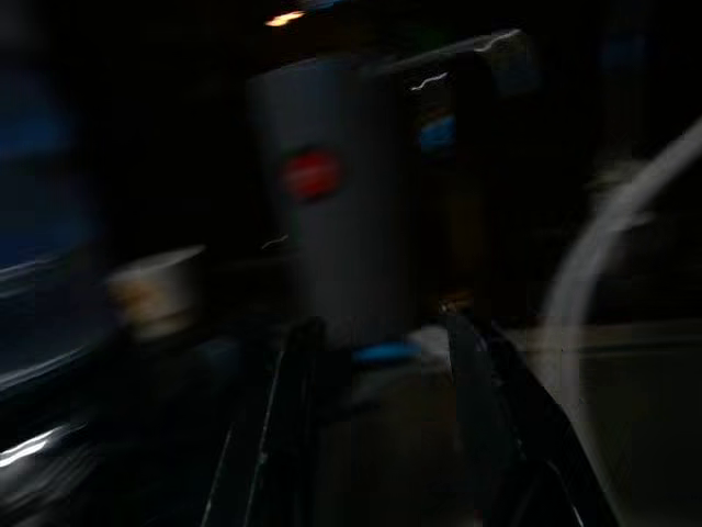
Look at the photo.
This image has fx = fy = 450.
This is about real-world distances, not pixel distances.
Euclidean the point at [321, 234]–the point at [471, 411] = 11.5 inches
the point at [574, 439] distance to camera = 2.7 inches
viewer distance to the point at [321, 234] = 14.6 inches
nearer the camera, the point at [15, 361] or the point at [352, 177] = the point at [352, 177]
Euclidean the point at [15, 361]–the point at [352, 177] = 14.3 inches
